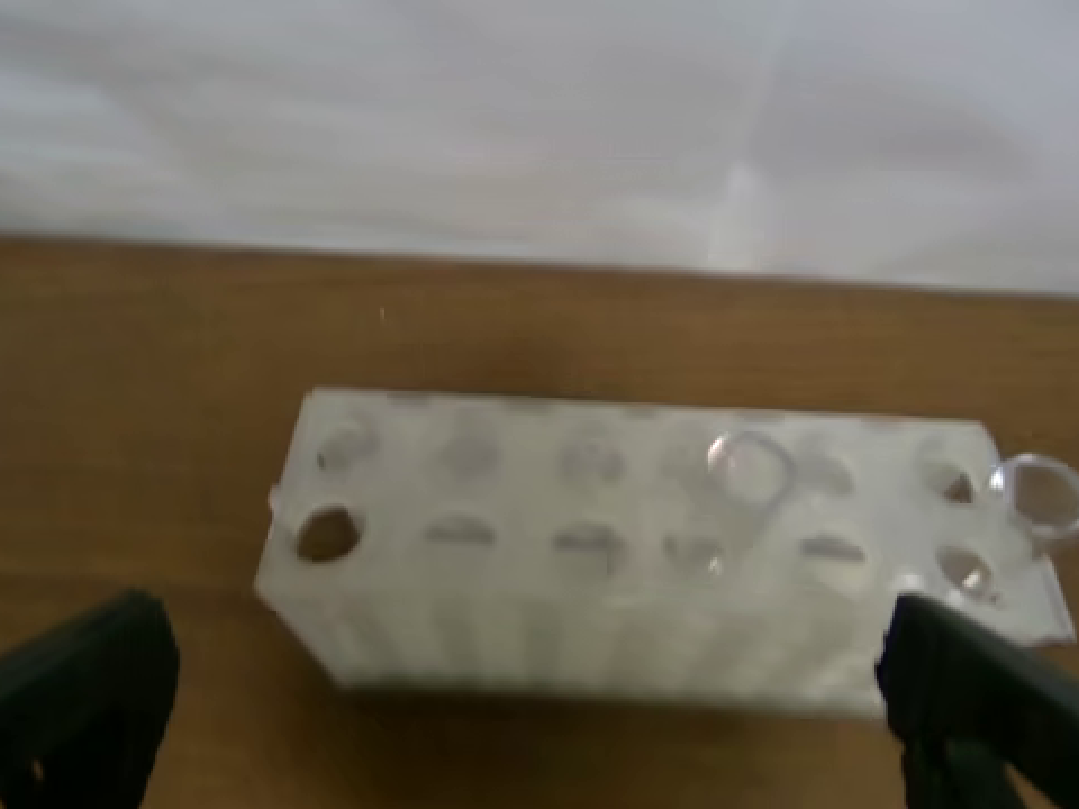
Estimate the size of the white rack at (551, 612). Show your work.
Actual size ~ 18.6 cm
Edges: (269, 528), (1056, 579)
Size in pixels = sqrt((1056 - 269)**2 + (579 - 528)**2) = 789 px
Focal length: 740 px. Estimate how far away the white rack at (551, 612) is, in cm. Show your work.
Distance from the camera = focal length * actual size / size in pixels = 740 * 18.6 / 789 = 17.4 cm
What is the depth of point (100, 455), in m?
0.29
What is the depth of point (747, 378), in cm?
31.2
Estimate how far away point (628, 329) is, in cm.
32.6
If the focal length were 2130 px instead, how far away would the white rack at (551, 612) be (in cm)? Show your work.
Distance from the camera = focal length * actual size / size in pixels = 2130 * 18.6 / 789 = 50.2 cm
